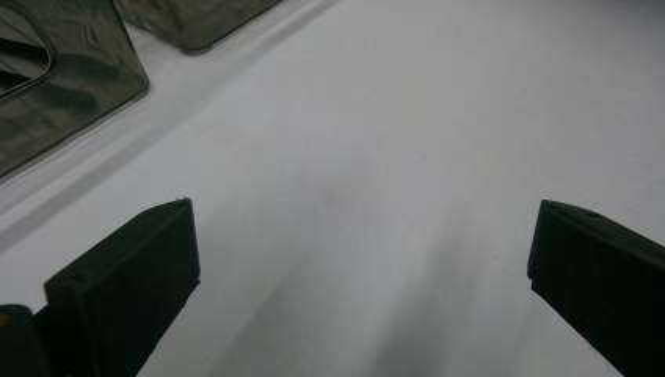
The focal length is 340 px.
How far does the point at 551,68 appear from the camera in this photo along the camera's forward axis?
0.21m

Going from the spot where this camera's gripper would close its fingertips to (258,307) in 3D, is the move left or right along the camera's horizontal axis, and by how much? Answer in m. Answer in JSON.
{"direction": "left", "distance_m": 0.036}

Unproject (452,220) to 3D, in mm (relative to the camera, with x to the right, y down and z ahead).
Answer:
(51, 14, 143)

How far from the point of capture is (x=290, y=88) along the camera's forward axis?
0.19 metres

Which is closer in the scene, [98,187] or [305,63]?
[98,187]

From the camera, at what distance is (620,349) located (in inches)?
2.48

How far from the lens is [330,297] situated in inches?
4.83

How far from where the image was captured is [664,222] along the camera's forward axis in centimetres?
14.8

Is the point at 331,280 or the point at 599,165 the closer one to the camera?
the point at 331,280

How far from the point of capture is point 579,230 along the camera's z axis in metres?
0.07

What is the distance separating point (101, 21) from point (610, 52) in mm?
295

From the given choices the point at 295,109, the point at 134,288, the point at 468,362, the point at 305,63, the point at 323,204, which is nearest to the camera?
the point at 134,288

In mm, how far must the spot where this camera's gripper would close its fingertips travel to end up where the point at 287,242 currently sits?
39

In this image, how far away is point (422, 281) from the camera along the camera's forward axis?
0.418ft

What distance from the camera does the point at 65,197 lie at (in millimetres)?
142

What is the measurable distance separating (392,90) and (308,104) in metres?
0.05

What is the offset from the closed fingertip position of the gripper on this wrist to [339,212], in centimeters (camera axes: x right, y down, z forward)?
(-0.7, 0.4, 3.1)

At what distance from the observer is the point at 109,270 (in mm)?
58

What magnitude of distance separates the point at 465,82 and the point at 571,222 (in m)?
0.15

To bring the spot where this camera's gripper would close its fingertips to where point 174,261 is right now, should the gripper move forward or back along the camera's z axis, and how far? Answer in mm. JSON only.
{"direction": "back", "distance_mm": 36}

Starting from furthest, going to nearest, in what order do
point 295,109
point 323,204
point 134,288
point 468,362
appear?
point 295,109 → point 323,204 → point 468,362 → point 134,288

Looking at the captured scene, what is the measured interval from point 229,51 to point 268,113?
6.1cm

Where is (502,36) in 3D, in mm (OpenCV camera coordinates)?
(116, -101, 227)

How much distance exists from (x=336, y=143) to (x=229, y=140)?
52mm

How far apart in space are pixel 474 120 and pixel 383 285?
106mm

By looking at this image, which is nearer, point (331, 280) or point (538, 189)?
point (331, 280)

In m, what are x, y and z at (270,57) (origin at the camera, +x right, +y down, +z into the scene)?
(-0.036, -0.078, 0.202)
